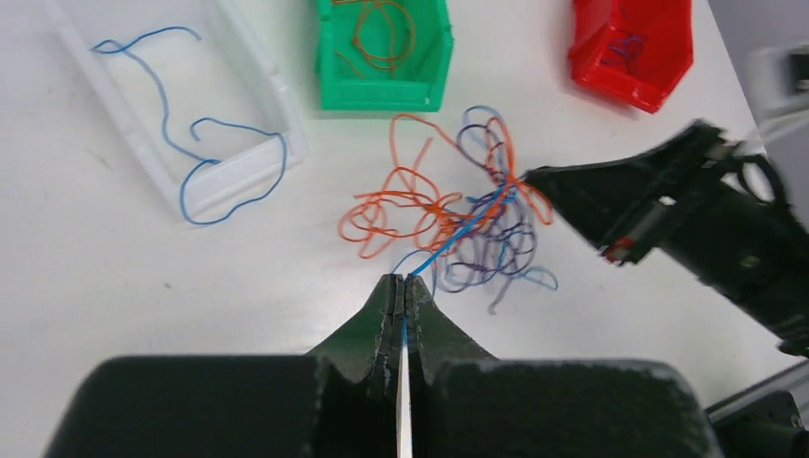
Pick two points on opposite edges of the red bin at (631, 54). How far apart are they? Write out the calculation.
True size ≈ 14.0 cm
Opposite edges: (568, 56), (692, 56)
Size in pixels = 692 - 568 = 124 px
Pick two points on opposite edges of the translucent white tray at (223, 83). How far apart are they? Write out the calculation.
True size ≈ 11.9 cm
Opposite edges: (114, 120), (252, 33)
Size in pixels = √((252 - 114)² + (120 - 33)²) = 163 px
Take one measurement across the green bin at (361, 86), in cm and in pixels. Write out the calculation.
True size ≈ 12.1 cm
Opposite edges: (317, 55), (450, 55)
Size in pixels = 450 - 317 = 133 px
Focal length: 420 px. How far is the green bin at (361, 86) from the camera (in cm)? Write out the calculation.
Depth = focal length · true size / size in pixels = 420 · 12.1 / 133 = 38.2 cm
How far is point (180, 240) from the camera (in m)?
0.348
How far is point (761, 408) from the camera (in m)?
0.494
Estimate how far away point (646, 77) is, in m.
0.527
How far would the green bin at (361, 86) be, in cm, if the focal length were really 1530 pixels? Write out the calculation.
Depth = focal length · true size / size in pixels = 1530 · 12.1 / 133 = 139.2 cm
